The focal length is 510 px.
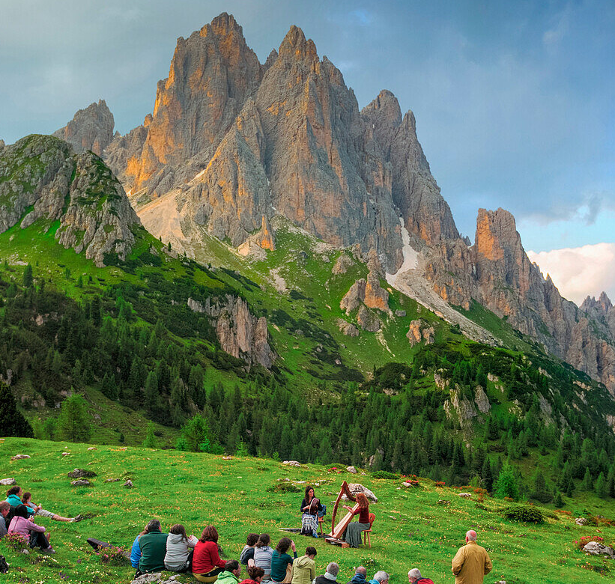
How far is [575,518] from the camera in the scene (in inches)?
2125

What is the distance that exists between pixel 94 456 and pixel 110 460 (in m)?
2.54

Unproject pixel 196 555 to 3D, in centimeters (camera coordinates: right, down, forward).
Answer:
(-475, 1146, 2143)

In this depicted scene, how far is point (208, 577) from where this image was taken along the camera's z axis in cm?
2122

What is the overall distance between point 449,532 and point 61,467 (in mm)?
35788

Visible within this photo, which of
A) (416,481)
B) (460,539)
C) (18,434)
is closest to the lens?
(460,539)

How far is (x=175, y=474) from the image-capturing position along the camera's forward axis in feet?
158

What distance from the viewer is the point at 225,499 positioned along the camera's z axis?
4026 cm

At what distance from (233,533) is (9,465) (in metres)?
29.1

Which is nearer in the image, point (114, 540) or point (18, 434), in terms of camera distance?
point (114, 540)

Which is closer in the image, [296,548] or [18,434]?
[296,548]

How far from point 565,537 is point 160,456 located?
4149 centimetres

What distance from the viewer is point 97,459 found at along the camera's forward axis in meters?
52.2

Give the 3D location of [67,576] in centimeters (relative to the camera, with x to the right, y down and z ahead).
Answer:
(-1043, 1245, 2178)

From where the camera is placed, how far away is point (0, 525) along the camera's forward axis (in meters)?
24.0

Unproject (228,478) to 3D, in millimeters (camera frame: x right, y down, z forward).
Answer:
(-7516, 18127, 48128)

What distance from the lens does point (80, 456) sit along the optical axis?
52860 mm

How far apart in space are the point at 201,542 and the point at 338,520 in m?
17.3

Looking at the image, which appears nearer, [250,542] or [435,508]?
[250,542]

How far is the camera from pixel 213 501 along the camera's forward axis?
39.1m

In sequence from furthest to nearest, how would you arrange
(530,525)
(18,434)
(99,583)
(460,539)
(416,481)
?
(18,434), (416,481), (530,525), (460,539), (99,583)

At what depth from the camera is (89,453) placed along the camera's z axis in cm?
5463

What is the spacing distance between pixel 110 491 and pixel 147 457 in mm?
15414
